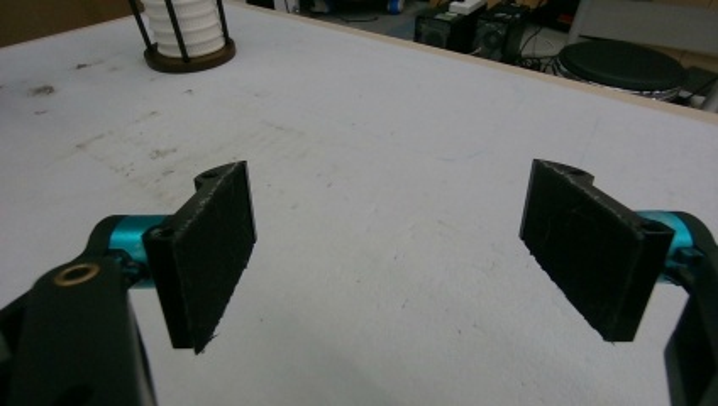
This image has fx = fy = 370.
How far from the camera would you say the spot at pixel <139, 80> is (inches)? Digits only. 16.1
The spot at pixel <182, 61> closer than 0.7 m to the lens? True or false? True.
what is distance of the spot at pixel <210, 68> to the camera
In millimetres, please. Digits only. 433
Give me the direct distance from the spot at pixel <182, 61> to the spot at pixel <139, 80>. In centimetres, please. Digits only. 5.0
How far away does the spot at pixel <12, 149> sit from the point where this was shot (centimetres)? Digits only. 30.9
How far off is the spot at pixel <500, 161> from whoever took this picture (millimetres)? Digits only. 293
